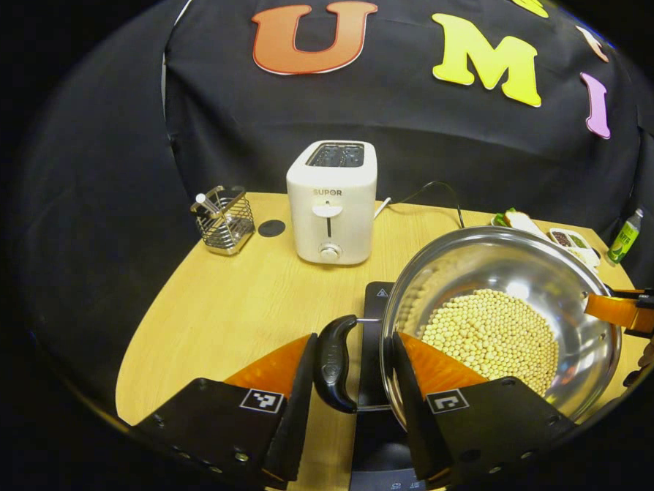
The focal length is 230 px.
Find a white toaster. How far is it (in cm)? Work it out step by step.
Position in the image: (332, 172)
Opposite edges: (289, 199), (374, 204)
Span in pixels = sqrt((374 - 289)^2 + (204 - 199)^2) = 85 px
Real span: about 10.8 cm
Distance = focal length * real span / span in pixels = 230 * 10.8 / 85 = 29.2 cm
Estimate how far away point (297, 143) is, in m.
0.509
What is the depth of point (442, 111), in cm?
46.7
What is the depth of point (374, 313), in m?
0.240
